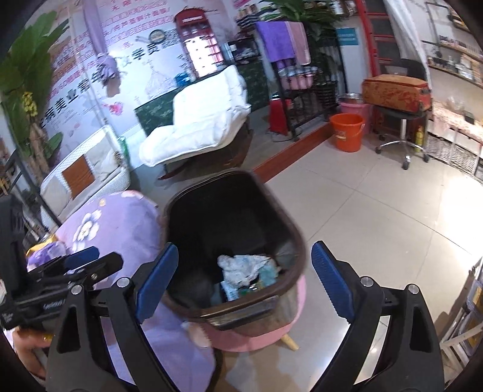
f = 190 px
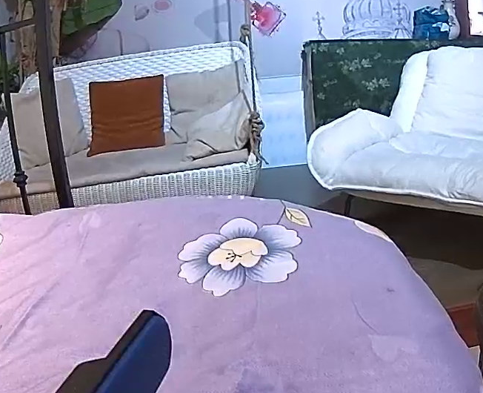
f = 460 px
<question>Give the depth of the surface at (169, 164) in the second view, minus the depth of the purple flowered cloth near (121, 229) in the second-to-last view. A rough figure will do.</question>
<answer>1.36 metres</answer>
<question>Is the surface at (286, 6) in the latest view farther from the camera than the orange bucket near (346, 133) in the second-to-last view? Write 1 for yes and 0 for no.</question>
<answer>1</answer>
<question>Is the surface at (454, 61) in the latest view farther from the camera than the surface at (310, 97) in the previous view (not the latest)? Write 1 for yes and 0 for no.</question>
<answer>1</answer>
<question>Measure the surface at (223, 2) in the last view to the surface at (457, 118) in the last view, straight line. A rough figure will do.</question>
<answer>1.58 metres</answer>
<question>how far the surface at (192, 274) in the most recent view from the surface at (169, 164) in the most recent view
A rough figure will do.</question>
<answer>1.20 metres</answer>
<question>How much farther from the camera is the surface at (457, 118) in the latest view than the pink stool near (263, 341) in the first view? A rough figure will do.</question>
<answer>1.36 metres</answer>
